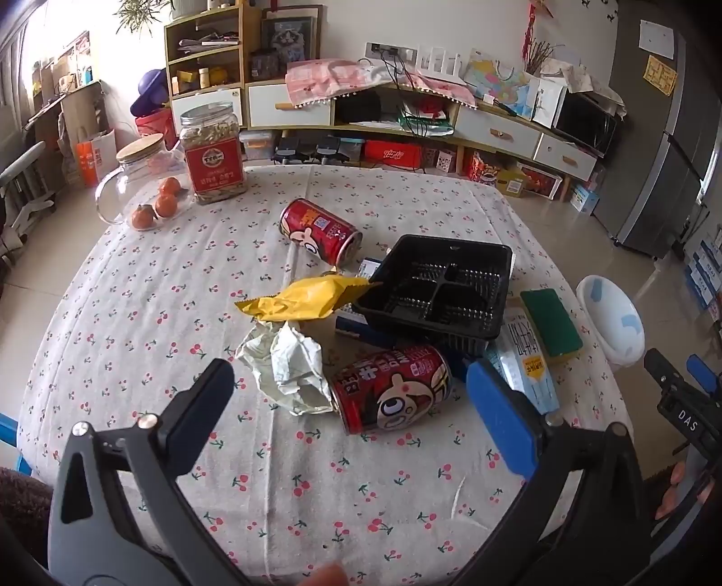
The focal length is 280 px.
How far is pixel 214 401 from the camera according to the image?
0.085 meters

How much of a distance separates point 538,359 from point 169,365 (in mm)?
332

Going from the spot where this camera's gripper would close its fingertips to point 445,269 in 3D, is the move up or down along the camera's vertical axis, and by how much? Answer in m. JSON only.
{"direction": "up", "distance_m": 0.048}

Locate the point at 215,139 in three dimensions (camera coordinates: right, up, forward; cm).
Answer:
(-18.8, 20.5, 32.1)

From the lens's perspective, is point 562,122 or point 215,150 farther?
point 562,122

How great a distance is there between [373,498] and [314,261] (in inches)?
9.76

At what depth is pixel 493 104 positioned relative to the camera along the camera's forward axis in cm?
97.9

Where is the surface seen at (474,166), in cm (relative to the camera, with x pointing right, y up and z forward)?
(60.6, 57.1, 116.6)

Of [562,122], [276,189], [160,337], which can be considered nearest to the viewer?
[160,337]

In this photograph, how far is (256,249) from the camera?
320 mm

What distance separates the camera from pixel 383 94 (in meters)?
1.078

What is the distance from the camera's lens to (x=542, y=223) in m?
1.054

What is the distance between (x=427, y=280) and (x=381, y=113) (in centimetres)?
118.9

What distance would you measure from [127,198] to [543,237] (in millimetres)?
1349

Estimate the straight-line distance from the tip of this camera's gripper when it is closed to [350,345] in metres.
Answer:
0.119

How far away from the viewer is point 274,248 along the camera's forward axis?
0.321m

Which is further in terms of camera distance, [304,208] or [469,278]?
[304,208]

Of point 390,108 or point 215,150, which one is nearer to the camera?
point 215,150

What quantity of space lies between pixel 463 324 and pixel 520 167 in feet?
4.667

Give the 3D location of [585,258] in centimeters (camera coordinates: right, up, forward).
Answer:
(107.5, 11.2, 91.6)

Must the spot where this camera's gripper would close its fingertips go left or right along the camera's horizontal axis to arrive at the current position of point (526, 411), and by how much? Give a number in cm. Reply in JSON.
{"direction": "right", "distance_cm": 5.6}

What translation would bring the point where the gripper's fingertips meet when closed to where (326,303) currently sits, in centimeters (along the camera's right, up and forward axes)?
(-1.3, 2.3, 3.2)

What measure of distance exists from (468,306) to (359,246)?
0.147m

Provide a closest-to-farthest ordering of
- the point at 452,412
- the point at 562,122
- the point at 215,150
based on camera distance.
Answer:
the point at 452,412
the point at 215,150
the point at 562,122

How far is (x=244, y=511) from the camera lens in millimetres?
137

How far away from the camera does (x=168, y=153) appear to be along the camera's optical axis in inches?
12.86

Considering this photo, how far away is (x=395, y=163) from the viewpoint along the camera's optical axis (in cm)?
122.7
